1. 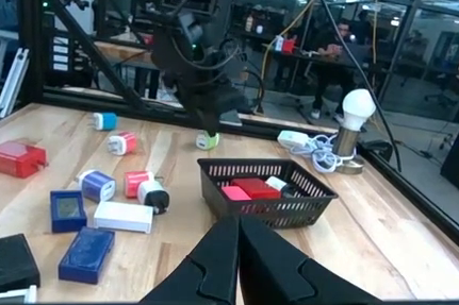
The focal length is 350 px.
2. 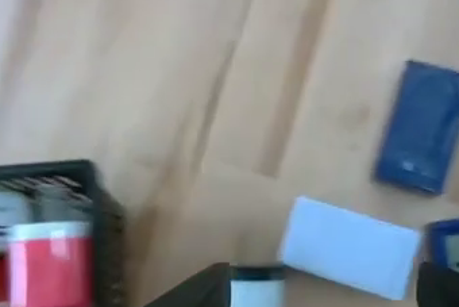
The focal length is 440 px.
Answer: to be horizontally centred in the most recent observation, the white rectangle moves left.
